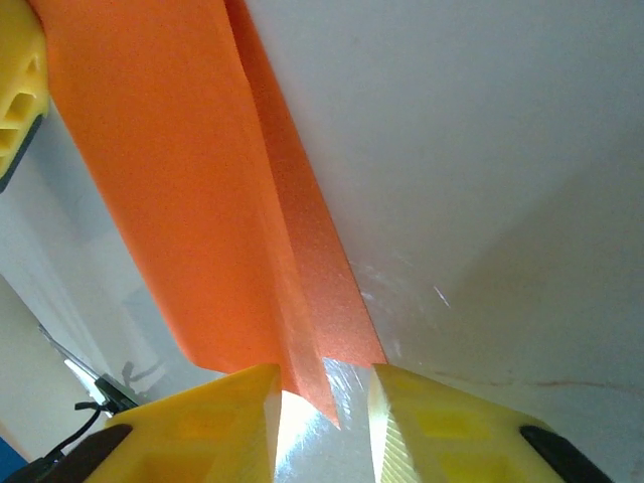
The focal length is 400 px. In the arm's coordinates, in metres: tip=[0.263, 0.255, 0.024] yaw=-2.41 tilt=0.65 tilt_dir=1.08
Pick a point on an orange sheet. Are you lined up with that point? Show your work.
Orange sheet: pixel (166, 95)
Spot straight below the gripper: (353, 347)
Offset right in the image ≈ -0.053 m
Offset up in the image ≈ 0.054 m
Image right, in the arm's axes = (cos(yaw), sin(yaw)) = (cos(-2.41), sin(-2.41)) = (-0.744, -0.668)
Image up, in the arm's axes = (-sin(yaw), cos(yaw)) = (0.668, -0.744)
Move = offset right × image right + offset up × image up = -0.053 × (-0.744, -0.668) + 0.054 × (0.668, -0.744) = (0.076, -0.005) m
Target = tip + move = (0.263, 0.255) + (0.076, -0.005) = (0.339, 0.250) m
Length of the move = √(0.076² + (-0.005)²) = 0.076 m
Lined up (within 0.02 m)? 0.076 ≥ 0.02, so no
